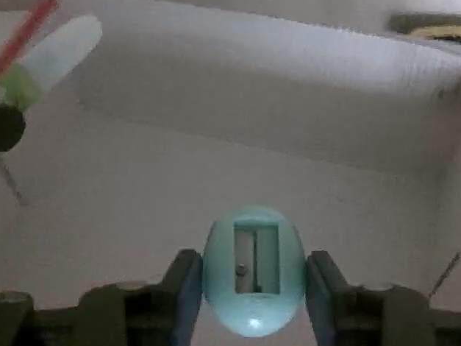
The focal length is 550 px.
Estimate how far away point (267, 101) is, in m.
0.347
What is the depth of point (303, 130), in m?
0.357
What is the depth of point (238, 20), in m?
0.307
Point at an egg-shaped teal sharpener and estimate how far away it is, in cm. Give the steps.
Location: (253, 258)
Edge pixels: (253, 206), (253, 336)
Apparent size = 336 − 206 = 130 px
Actual size ≈ 3.5 cm
Depth = focal length × actual size / apparent size = 550 × 3.5 / 130 = 14.8 cm
